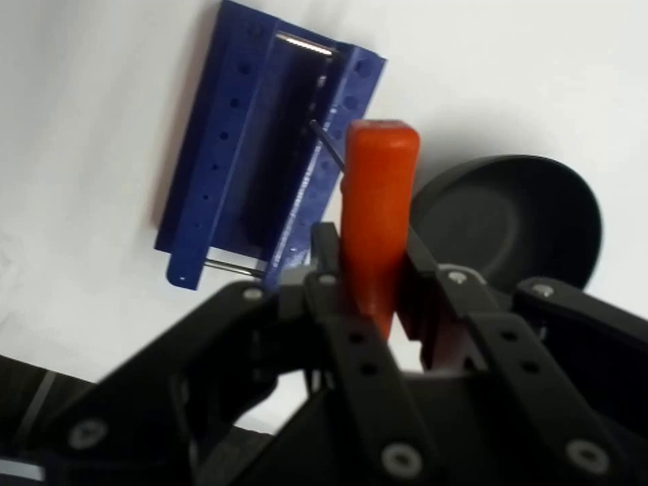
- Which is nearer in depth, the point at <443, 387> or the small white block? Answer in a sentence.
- The camera can't see the small white block from here.
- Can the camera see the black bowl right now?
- yes
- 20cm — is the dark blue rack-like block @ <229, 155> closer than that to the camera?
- no
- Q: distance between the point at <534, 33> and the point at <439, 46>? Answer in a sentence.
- As the crow flies, the point at <534, 33> to the point at <439, 46> is 7.1cm.
